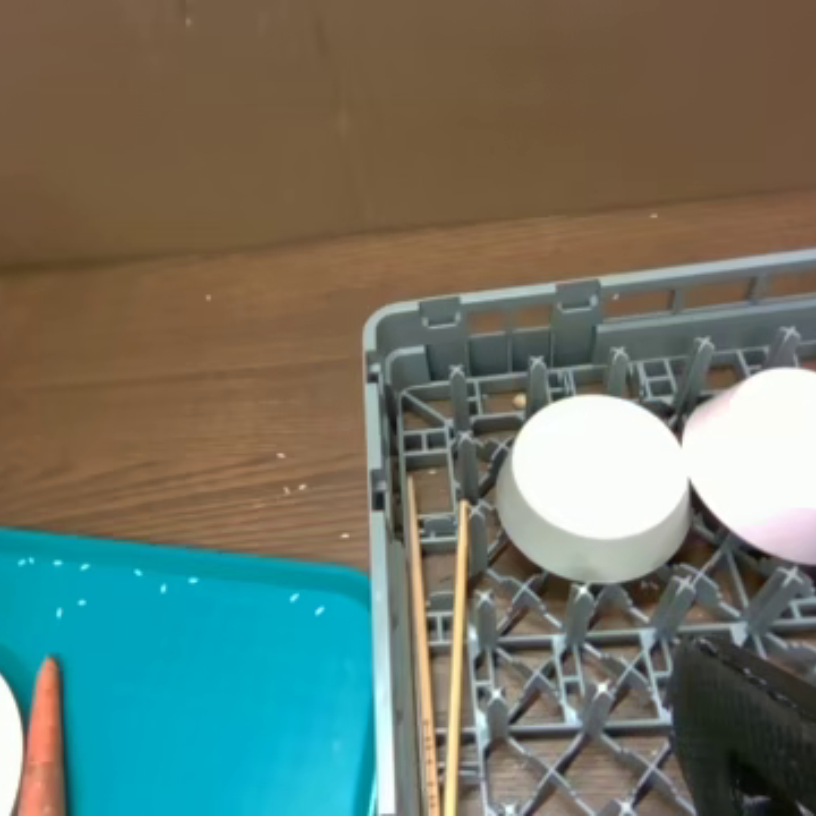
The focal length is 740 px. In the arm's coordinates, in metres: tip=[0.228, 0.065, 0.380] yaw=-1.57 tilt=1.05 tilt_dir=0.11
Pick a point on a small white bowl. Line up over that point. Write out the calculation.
Small white bowl: at (590, 479)
Where the gripper would land: below the picture
Gap right in the picture ≈ 0.096 m
Gap up in the picture ≈ 0.185 m
Picture right, in the arm's axes = (cos(yaw), sin(yaw)) = (cos(-1.57), sin(-1.57)) = (0.001, -1.000)
Picture up, in the arm's axes = (-sin(yaw), cos(yaw)) = (1.000, 0.001)
Move = gap right · picture right + gap up · picture up = 0.096 · (0.001, -1.000) + 0.185 · (1.000, 0.001) = (0.185, -0.096) m
Target = tip + move = (0.228, 0.065) + (0.185, -0.096) = (0.413, -0.031) m
Distance to move = √(0.185² + (-0.096)²) = 0.208 m
Already lined up (within 0.02 m)? 0.208 ≥ 0.02, so no
